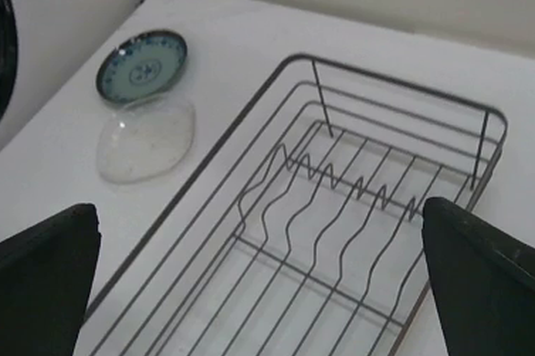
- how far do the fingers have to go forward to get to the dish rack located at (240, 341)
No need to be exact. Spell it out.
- five inches
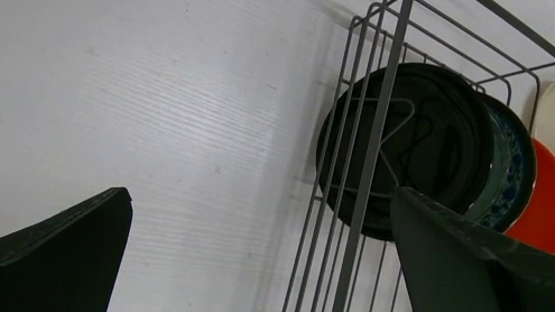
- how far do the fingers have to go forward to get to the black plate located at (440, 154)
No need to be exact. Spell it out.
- five inches
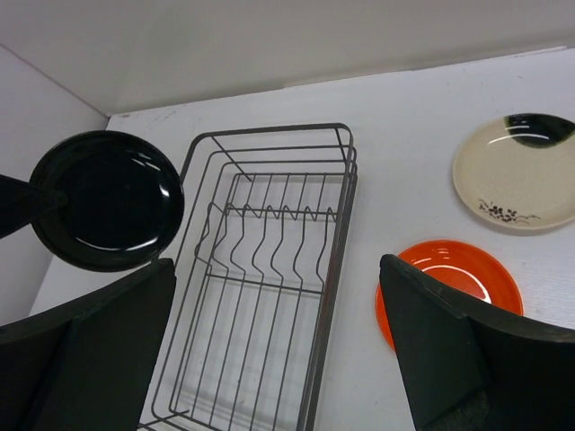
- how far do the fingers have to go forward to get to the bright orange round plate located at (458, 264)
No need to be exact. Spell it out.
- five inches
